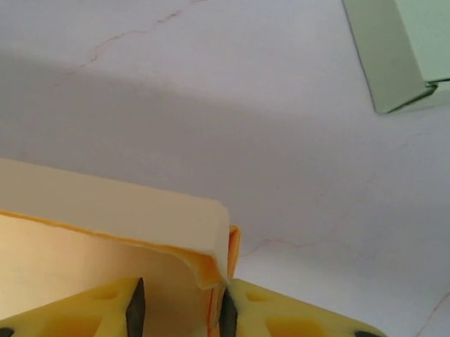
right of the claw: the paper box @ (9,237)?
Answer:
no
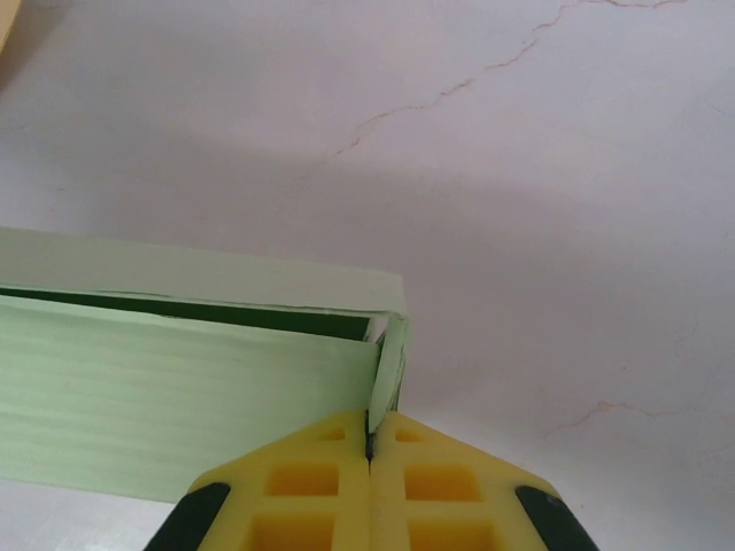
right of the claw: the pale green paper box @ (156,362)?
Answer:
no
